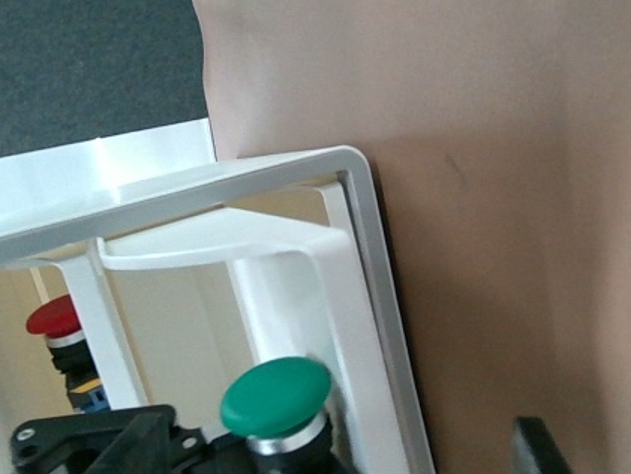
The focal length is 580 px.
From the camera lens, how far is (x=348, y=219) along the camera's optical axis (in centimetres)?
32.3

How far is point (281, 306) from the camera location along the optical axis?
25.8cm

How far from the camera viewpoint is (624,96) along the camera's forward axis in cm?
15.4

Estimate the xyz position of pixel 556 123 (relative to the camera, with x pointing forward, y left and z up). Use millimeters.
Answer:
(182, -79, 37)

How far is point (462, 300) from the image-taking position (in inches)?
10.66

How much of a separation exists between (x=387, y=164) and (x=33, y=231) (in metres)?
0.170

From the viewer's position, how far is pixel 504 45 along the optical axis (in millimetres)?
195

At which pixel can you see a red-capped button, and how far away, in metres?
(53,317), 0.315 metres

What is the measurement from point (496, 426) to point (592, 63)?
180 millimetres

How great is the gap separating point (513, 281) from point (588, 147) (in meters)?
0.073

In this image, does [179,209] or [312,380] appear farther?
[179,209]

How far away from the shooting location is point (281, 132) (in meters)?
0.468

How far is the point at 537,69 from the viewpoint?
18.3cm

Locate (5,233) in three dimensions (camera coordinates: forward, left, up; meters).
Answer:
(0.267, 0.134, 0.002)

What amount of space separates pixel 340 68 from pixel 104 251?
167mm

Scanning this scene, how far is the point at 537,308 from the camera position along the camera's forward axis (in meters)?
0.217

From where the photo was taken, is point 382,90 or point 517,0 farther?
point 382,90

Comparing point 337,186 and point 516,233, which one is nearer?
point 516,233
